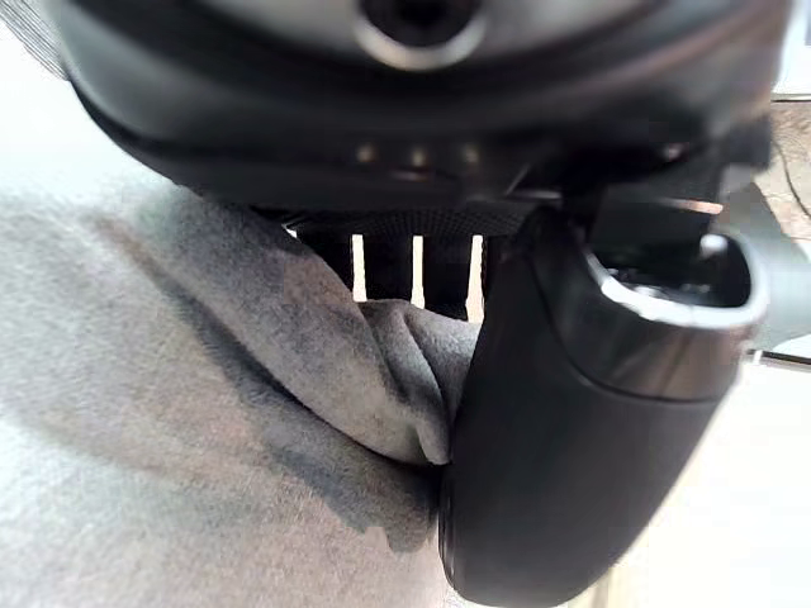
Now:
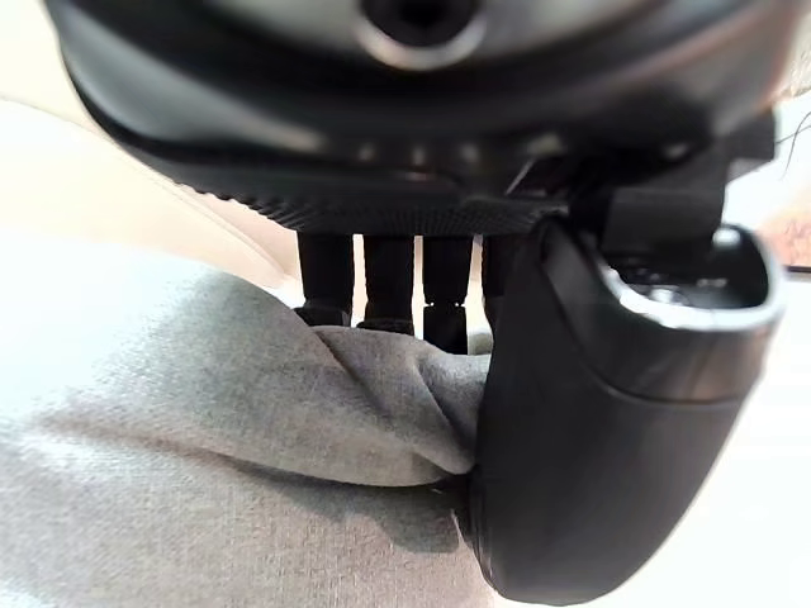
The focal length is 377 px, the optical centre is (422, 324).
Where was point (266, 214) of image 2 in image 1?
on the gripper
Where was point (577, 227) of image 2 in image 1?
on the gripper
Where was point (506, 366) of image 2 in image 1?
on the gripper
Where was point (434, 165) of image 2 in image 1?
on the gripper
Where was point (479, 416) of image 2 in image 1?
on the gripper
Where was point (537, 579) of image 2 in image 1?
on the gripper
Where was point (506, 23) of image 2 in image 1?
on the gripper
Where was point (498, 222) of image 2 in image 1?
on the gripper
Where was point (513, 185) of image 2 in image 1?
on the gripper
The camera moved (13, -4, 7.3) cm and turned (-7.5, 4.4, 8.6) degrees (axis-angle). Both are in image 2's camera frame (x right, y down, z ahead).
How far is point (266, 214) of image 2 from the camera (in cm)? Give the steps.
Match in image 1: it moves with the camera, so can't triangulate
Depth ≈ 7.7 cm
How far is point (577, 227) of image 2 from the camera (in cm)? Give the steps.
Match in image 1: it moves with the camera, so can't triangulate
Depth ≈ 5.4 cm
